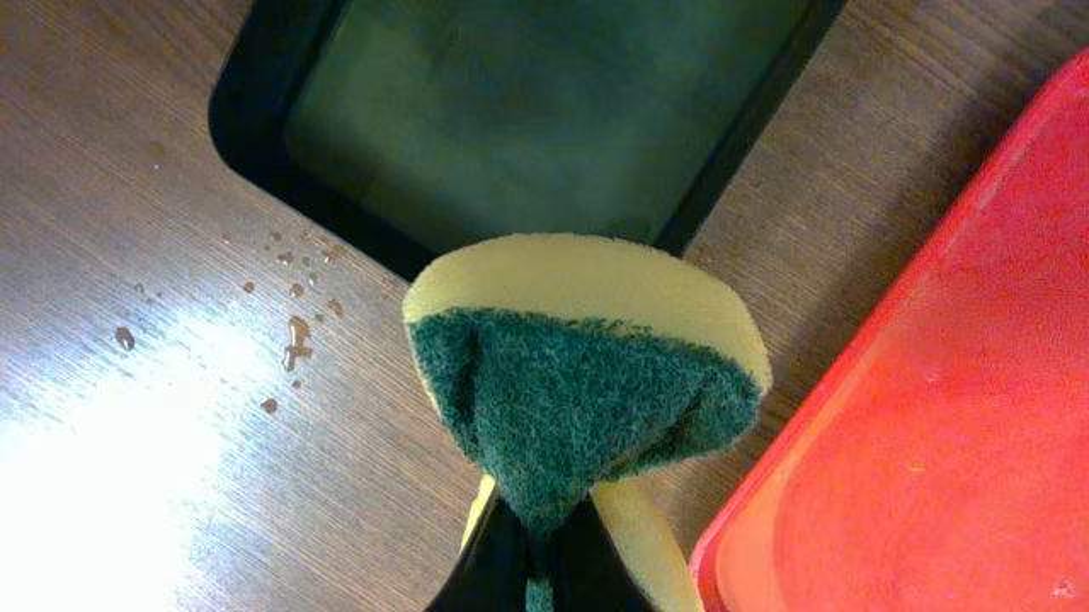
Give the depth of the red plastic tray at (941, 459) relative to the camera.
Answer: approx. 0.229 metres
